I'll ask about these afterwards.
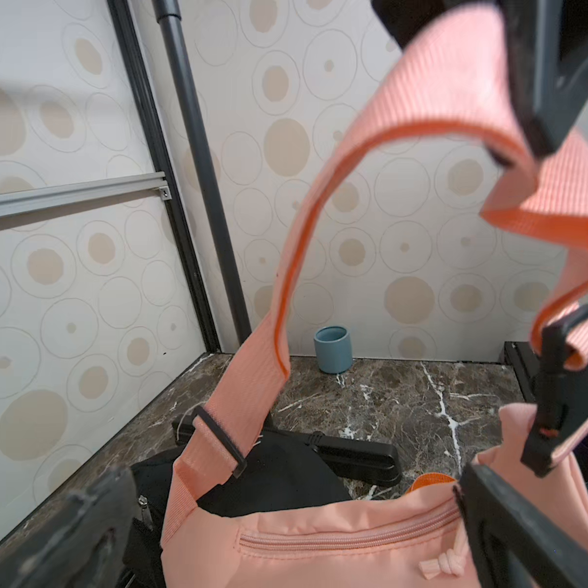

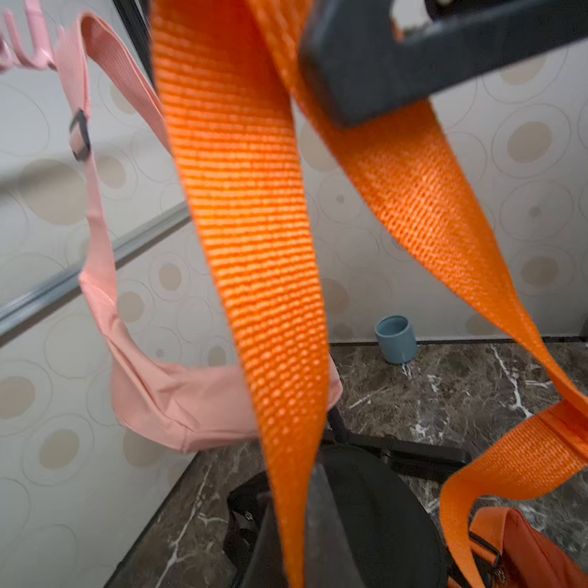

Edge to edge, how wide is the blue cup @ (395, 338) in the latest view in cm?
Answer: 7.5
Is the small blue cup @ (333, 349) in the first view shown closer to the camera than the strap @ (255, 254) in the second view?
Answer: No
